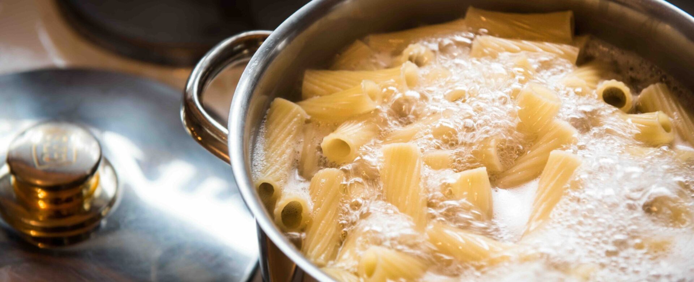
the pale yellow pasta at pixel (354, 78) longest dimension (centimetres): 5
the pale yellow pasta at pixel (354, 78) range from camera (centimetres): 38
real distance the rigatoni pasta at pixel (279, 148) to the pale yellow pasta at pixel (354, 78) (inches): 2
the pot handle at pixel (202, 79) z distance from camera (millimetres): 352
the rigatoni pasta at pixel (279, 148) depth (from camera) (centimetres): 36
